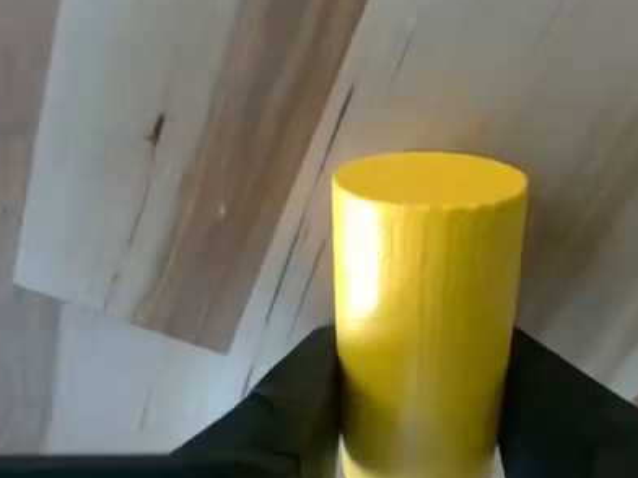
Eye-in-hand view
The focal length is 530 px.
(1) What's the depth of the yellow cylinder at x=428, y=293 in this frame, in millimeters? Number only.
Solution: 73
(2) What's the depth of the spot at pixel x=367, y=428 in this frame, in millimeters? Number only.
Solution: 86
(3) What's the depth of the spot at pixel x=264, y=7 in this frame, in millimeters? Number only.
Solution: 90
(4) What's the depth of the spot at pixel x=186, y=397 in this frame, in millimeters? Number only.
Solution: 125
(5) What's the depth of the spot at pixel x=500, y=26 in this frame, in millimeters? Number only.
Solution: 89
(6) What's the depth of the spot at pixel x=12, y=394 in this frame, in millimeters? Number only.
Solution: 127
